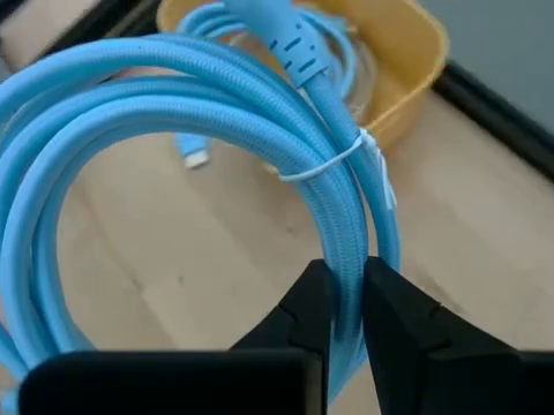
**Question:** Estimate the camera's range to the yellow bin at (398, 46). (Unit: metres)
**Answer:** 0.282 m

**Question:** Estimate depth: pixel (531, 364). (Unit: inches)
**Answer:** 1.3 in

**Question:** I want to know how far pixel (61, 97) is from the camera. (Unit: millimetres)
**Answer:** 102 mm

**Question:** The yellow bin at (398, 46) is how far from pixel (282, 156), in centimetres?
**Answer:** 23.9 cm

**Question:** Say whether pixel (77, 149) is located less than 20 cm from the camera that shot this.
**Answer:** Yep

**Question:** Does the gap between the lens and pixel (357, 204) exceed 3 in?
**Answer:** Yep

